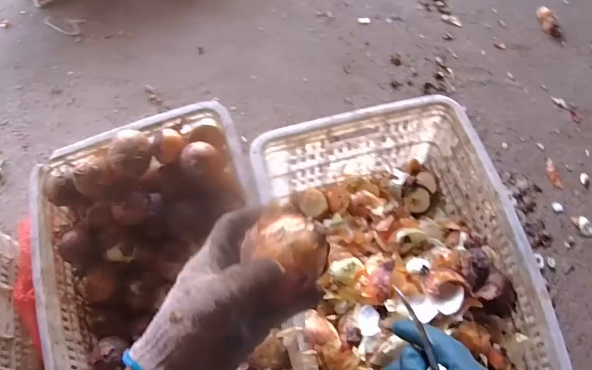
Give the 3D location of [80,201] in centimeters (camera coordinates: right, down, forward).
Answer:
(-35.2, 2.0, 70.0)

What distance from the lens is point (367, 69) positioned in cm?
111.6

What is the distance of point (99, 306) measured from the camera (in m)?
0.716

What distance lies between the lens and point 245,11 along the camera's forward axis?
4.099ft

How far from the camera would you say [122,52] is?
3.885 feet

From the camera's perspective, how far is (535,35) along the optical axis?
1.216m

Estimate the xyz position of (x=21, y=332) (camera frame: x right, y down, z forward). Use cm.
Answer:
(-52.7, 26.8, 73.9)

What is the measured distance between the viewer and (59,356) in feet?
1.863

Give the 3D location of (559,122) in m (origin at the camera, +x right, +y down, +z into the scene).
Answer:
(0.694, -0.185, 1.076)

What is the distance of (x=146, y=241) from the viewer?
29.52 inches

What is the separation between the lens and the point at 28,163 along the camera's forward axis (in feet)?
3.297

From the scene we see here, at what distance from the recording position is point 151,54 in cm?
117.6
